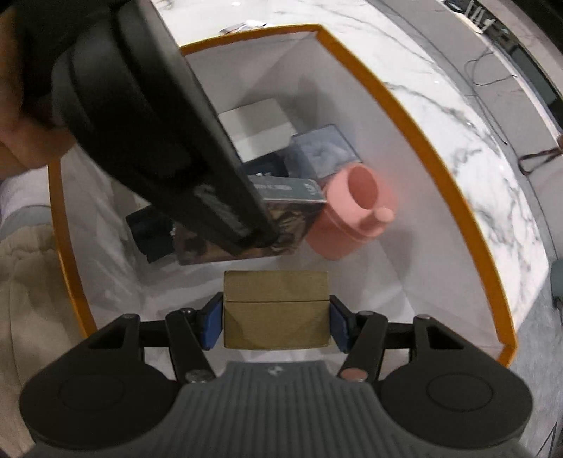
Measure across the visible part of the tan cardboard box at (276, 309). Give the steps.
Physical size ~ 4.0 cm
Opposite edges: (276, 270), (276, 349)
Size in the image = 349 - 270 = 79 px
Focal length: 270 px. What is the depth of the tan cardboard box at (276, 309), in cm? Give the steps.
Depth = focal length * physical size / size in the image = 270 * 4.0 / 79 = 13.7 cm
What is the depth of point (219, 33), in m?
0.306
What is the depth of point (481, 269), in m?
0.137
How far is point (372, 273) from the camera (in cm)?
23.6
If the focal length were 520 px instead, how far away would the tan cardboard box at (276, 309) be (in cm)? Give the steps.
Depth = focal length * physical size / size in the image = 520 * 4.0 / 79 = 26.3 cm
